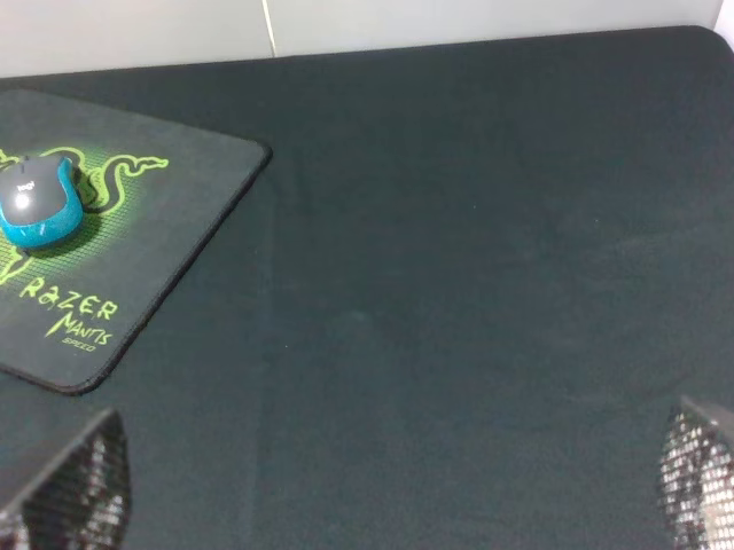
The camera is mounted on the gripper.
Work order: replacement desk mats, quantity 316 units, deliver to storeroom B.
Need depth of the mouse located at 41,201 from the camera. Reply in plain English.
I'd estimate 479 millimeters.

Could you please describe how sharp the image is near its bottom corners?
The bottom corners look blurry, while the rest of the view is fairly clear.

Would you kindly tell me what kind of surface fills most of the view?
It is a flat, dark surface that looks covered in black fabric, with pale panels behind it.

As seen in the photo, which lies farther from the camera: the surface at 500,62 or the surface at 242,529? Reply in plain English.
The surface at 500,62 is farther.

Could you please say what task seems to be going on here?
Unclear; possibly handling the computer mouse

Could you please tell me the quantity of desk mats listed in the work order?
316 units

